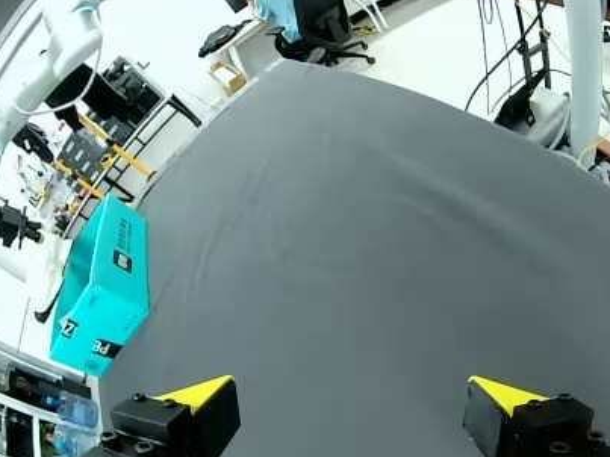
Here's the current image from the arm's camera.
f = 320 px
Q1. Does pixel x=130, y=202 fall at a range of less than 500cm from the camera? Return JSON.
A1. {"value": true}

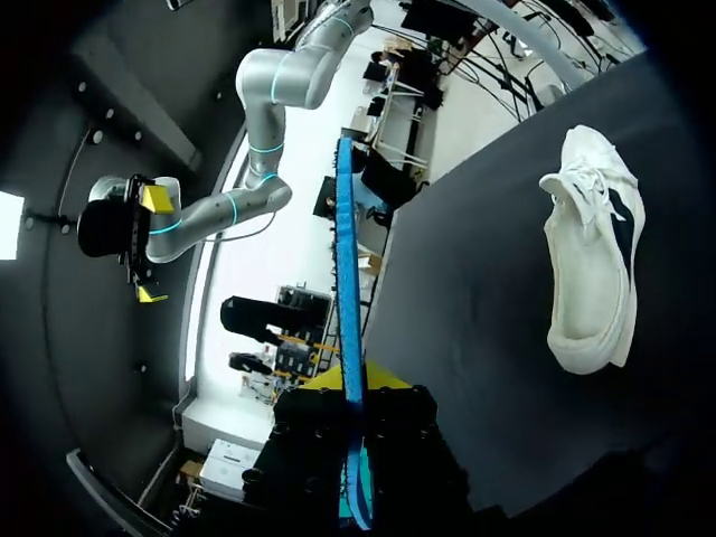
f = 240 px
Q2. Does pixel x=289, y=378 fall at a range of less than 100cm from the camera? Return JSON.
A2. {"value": false}

